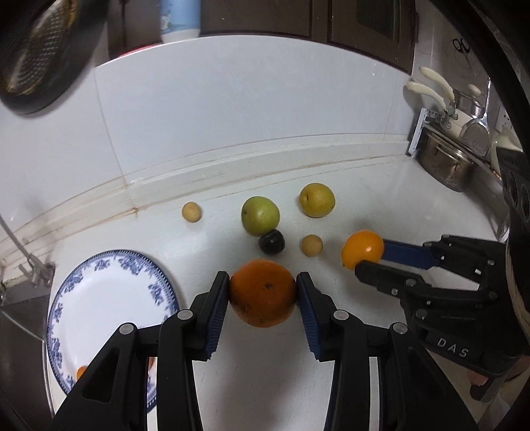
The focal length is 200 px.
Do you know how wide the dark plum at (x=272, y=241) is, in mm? 29
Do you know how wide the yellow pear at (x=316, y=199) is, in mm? 49
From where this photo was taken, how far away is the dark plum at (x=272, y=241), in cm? 22.8
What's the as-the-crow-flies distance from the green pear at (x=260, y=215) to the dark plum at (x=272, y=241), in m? 0.032
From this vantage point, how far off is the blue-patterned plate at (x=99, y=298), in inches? 7.1
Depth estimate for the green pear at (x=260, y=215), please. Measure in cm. 23.3
